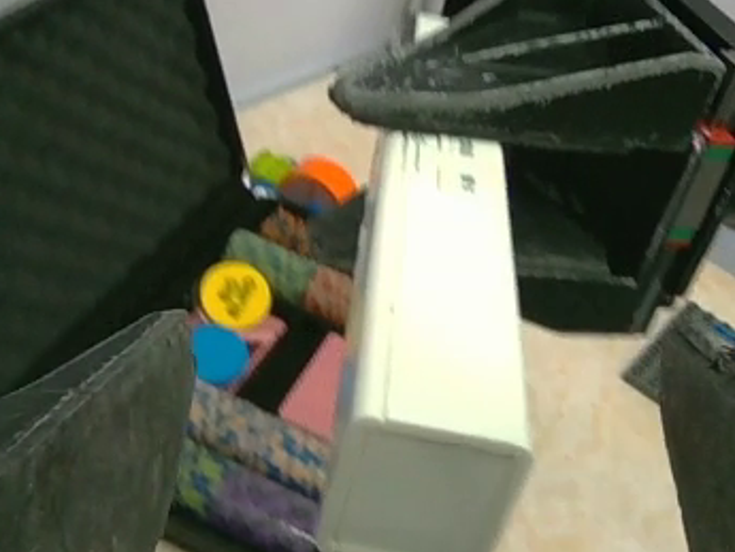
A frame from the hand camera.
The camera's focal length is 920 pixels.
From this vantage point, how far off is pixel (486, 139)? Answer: Pixel (486, 139) sits about 18.8 cm away.
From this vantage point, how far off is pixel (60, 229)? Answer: Pixel (60, 229) sits about 60.0 cm away.
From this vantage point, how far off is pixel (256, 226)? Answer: Pixel (256, 226) sits about 73.5 cm away.
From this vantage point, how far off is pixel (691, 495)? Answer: Pixel (691, 495) sits about 12.9 cm away.
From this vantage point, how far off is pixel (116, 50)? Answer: Pixel (116, 50) sits about 62.1 cm away.
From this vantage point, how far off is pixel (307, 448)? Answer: Pixel (307, 448) sits about 57.7 cm away.
